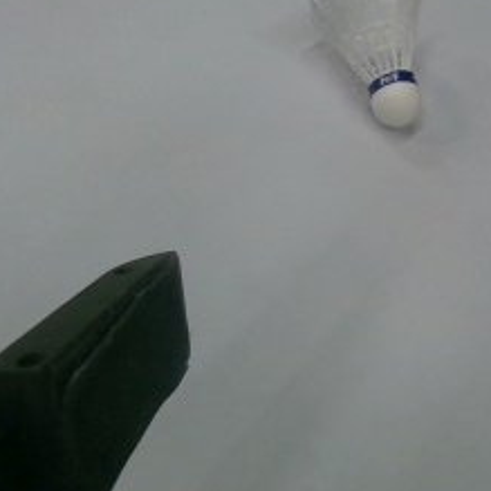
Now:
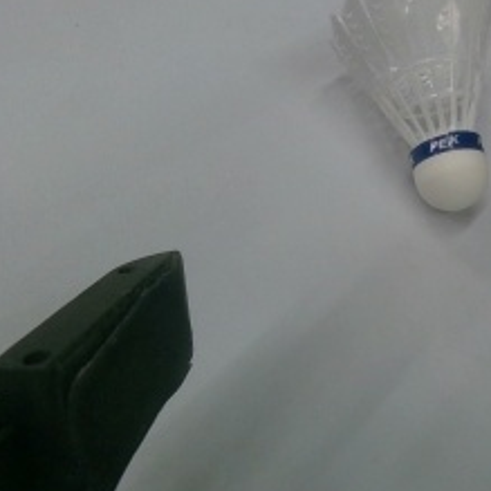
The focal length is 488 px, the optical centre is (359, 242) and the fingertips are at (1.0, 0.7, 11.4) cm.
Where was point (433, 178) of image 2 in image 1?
[382, 102]
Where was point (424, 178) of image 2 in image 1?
[377, 103]
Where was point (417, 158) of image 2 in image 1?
[372, 91]
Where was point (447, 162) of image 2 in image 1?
[391, 91]
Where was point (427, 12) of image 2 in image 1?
out of view
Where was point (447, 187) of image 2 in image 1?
[392, 108]
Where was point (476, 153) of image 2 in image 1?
[411, 85]
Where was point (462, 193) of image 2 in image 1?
[404, 113]
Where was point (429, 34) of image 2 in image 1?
[376, 7]
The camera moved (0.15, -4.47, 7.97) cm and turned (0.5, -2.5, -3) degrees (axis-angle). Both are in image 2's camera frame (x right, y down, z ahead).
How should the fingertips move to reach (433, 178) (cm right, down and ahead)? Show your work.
Match in image 1: (382, 102)
Lens distortion: small
With the camera's turn undone = (382, 102) rotated by (-0.5, 2.5, 3) degrees = (411, 108)
Disparity in y = 108 − 178 = -70 px
Pixels from centre = 108 − 242 = -134 px
Depth = (focal length × move down − pixels from centre × move ahead) / disparity = (488 × (-4.47) − (-134) × 7.97) / (-70) = (-2181.36 − (-1067.98)) / (-70) = -1113.38 / (-70) = 15.9 cm
Right of the camera = (x − centre x) × depth / focal length = (433 − 359) × 15.9 / 488 = 2.4 cm
Down from the camera = (y − centre y) × depth / focal length = (178 − 242) × 15.9 / 488 = -2.1 cm
Offset = (right, down, depth) − fingertips = (2.4, -2.1, 15.9) − (1.0, 0.7, 11.4) = (1.4, -2.8, 4.5) cm
Between the fingers? no
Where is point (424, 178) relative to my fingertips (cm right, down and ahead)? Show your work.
Match in image 1: (377, 103)
Lens distortion: small
With the camera's turn undone = (377, 103) rotated by (-0.5, 2.5, 3) degrees = (405, 109)
Disparity in y = 109 − 178 = -69 px
Pixels from centre = 109 − 242 = -133 px
Depth = (focal length × move down − pixels from centre × move ahead) / disparity = (488 × (-4.47) − (-133) × 7.97) / (-69) = (-2181.36 − (-1060.01)) / (-69) = -1121.35 / (-69) = 16.3 cm
Right of the camera = (x − centre x) × depth / focal length = (424 − 359) × 16.3 / 488 = 2.2 cm
Down from the camera = (y − centre y) × depth / focal length = (178 − 242) × 16.3 / 488 = -2.1 cm
Offset = (right, down, depth) − fingertips = (2.2, -2.1, 16.3) − (1.0, 0.7, 11.4) = (1.2, -2.8, 4.9) cm
Between the fingers? no
